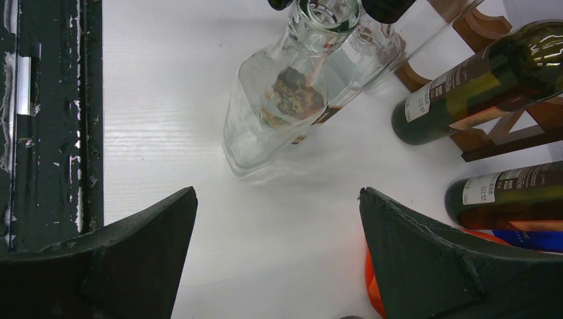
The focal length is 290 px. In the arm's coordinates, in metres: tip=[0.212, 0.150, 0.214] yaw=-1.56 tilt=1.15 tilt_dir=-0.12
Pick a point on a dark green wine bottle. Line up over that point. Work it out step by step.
Dark green wine bottle: at (509, 78)
Spot straight below the gripper: (231, 214)
Offset right in the image: about 0.236 m
Offset up in the image: about 0.120 m
Image right, in the arm's axes = (cos(yaw), sin(yaw)) = (cos(-1.56), sin(-1.56)) = (0.011, -1.000)
Image up, in the arm's axes = (-sin(yaw), cos(yaw)) = (1.000, 0.011)
Move = offset right * image right + offset up * image up = 0.236 * (0.011, -1.000) + 0.120 * (1.000, 0.011) = (0.123, -0.235) m
Target = tip + move = (0.212, 0.150) + (0.123, -0.235) = (0.335, -0.085) m
Length of the move = sqrt(0.123^2 + (-0.235)^2) = 0.265 m
Already lined up (within 0.02 m)? 0.265 >= 0.02, so no
